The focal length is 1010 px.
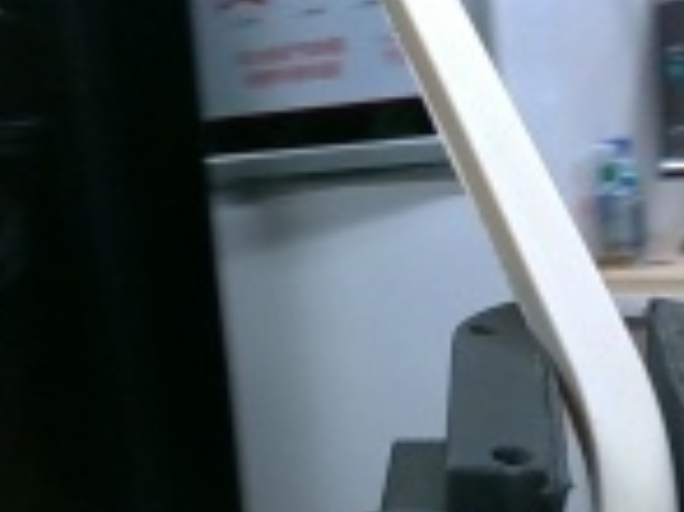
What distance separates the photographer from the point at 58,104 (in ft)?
5.531

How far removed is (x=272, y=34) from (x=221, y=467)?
74.3 cm

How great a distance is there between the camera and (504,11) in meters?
1.576

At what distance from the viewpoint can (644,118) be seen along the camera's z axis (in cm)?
184.5

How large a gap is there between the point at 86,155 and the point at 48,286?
0.256m

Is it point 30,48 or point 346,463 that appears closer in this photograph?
point 30,48

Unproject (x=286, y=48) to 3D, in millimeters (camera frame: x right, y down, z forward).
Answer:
(-86, -351, 1786)

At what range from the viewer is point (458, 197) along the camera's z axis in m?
1.669

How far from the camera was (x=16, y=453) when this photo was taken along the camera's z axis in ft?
5.745

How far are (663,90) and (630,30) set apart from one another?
0.145 meters

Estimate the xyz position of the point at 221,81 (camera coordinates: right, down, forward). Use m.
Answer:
(-0.205, -0.308, 1.880)

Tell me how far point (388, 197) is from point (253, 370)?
490mm

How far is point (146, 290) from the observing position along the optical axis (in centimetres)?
172.3

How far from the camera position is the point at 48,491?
1798 millimetres

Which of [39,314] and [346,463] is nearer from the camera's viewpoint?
[39,314]

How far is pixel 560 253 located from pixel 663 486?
28 mm

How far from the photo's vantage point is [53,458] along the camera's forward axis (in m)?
1.804

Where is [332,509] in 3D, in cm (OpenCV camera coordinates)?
(-1.3, 49.5, 196.6)

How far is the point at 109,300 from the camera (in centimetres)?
168.8

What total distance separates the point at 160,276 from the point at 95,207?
0.147 meters
